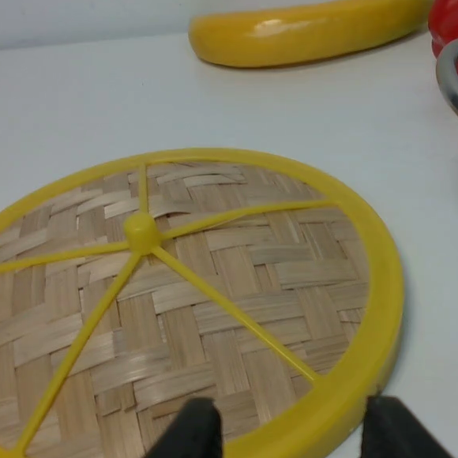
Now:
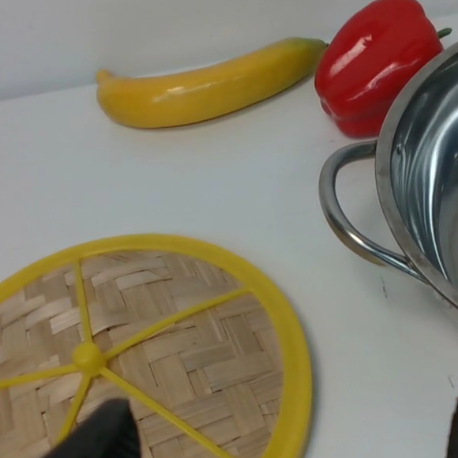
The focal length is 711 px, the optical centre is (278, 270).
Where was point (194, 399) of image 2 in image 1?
[259, 293]
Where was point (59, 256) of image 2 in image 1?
[125, 160]
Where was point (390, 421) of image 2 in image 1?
out of view
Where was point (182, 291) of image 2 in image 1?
[257, 195]
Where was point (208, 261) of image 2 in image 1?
[291, 174]
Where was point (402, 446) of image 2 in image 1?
out of view
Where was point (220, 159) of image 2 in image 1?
[313, 98]
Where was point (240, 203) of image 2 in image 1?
[331, 136]
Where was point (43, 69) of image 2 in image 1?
[137, 11]
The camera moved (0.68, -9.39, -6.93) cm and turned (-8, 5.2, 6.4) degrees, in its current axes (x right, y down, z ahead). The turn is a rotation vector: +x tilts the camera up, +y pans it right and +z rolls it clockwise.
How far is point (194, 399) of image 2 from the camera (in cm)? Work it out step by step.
Same point in image 1: (259, 293)
Lens distortion: small
Without the rotation = (259, 293) rotated by (8, -5.2, -6.4) degrees = (191, 199)
Parallax in y = 199 - 399 = -200 px
Pixels from centre = 199 - 270 = -71 px
Depth = (focal length * move down - pixels from centre * move ahead) / parallax = (711 * (-9.39) - (-71) * (-6.93)) / (-200) = (-6676.29 - 492.03) / (-200) = -7168.32 / (-200) = 35.8 cm
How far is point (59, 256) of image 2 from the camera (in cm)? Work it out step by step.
Same point in image 1: (125, 160)
Lens distortion: small
Without the rotation = (125, 160) rotated by (8, -5.2, -6.4) degrees = (32, 74)
Parallax in y = 74 - 256 = -182 px
Pixels from centre = 74 - 270 = -196 px
Depth = (focal length * move down - pixels from centre * move ahead) / parallax = (711 * (-9.39) - (-196) * (-6.93)) / (-182) = (-6676.29 - 1358.28) / (-182) = -8034.57 / (-182) = 44.1 cm
